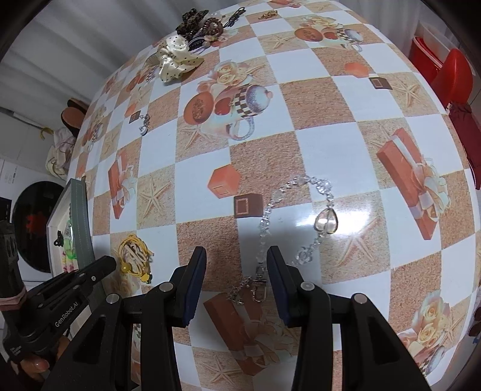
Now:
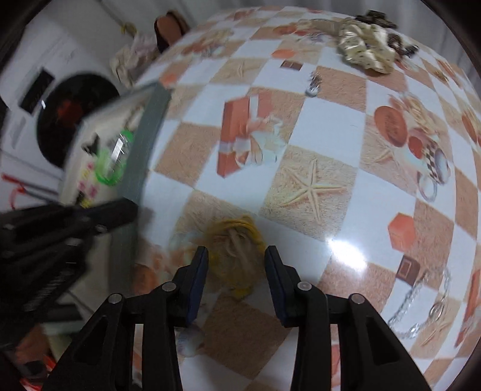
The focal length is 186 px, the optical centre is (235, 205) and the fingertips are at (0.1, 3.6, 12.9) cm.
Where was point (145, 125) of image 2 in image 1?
[76, 211]
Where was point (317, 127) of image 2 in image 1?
[149, 154]
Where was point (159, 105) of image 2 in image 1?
[79, 193]
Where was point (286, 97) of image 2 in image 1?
[133, 145]
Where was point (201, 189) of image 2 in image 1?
[112, 231]
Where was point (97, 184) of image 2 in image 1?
[72, 262]
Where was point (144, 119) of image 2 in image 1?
[73, 208]
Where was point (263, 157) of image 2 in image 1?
[130, 194]
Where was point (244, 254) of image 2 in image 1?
[136, 255]
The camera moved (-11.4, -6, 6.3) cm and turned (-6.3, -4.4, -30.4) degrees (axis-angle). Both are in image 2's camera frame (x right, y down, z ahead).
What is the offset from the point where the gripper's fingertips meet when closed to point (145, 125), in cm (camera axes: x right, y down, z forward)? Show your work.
Same point in image 1: (76, 211)
Lens distortion: too large to triangulate
Depth ≈ 17.8 cm
Right of the camera ≈ -10.1 cm
Down from the camera ≈ -9.0 cm
Offset = (right, down, depth) − fingertips = (-10.1, -9.0, 17.8) − (0.1, 3.6, 12.9) = (-10.2, -12.6, 4.9) cm
Between the fingers? no
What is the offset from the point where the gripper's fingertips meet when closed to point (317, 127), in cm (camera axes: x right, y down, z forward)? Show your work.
Same point in image 1: (149, 154)
Lens distortion: too large to triangulate
Depth ≈ 14.4 cm
Right of the camera ≈ 7.3 cm
Down from the camera ≈ -7.0 cm
Offset = (right, down, depth) − fingertips = (7.3, -7.0, 14.4) − (0.1, 3.6, 12.9) = (7.2, -10.6, 1.5) cm
Between the fingers? no
